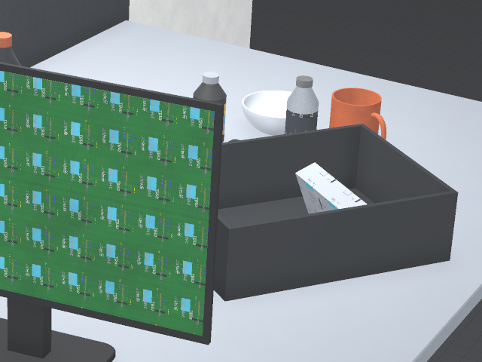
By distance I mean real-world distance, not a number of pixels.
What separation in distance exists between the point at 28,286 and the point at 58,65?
1200 mm

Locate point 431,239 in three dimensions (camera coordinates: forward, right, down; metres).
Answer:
(2.605, 0.300, 0.092)

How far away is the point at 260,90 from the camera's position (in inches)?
129.44

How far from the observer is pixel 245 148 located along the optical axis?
8.979 feet

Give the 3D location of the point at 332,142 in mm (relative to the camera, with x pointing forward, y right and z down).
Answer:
(2812, 156, -65)

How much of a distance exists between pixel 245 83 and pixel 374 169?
590 mm

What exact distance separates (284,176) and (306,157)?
1.94 inches

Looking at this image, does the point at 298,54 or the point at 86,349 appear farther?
the point at 298,54

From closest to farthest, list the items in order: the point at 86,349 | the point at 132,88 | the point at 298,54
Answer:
the point at 132,88
the point at 86,349
the point at 298,54

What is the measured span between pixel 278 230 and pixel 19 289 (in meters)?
0.43

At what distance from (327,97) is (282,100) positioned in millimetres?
157

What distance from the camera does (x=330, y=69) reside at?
11.230 feet

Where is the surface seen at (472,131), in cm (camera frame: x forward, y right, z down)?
(315.3, 44.3, -9.4)

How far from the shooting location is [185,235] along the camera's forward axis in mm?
2103

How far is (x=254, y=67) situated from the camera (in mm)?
3409

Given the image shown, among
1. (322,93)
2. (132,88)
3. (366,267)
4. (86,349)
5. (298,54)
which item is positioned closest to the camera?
(132,88)

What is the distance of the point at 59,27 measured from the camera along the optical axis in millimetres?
3400

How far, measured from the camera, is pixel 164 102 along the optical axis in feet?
6.70

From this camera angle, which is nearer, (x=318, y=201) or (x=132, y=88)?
(x=132, y=88)

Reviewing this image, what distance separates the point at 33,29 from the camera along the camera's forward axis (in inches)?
130.42

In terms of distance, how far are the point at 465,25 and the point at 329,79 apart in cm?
254.9

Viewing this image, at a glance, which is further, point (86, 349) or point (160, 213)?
point (86, 349)

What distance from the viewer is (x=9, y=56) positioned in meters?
2.57
